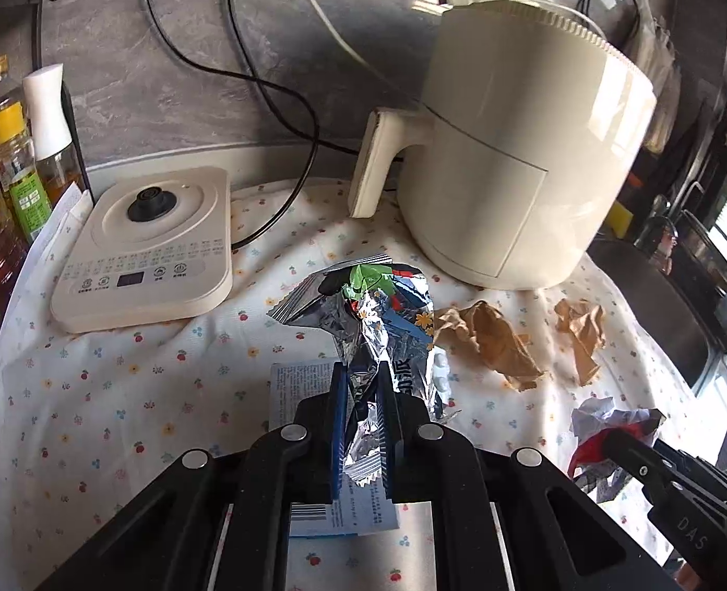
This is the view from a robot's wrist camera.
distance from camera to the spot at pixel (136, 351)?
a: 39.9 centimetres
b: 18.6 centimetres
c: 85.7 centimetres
b
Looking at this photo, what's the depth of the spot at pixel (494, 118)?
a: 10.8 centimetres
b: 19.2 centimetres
b
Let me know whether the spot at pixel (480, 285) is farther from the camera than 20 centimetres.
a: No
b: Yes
b
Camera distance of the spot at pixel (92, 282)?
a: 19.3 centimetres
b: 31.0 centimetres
a
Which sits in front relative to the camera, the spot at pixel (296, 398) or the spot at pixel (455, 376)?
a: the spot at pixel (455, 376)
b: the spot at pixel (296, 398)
b
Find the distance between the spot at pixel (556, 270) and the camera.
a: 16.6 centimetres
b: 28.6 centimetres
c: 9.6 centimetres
b
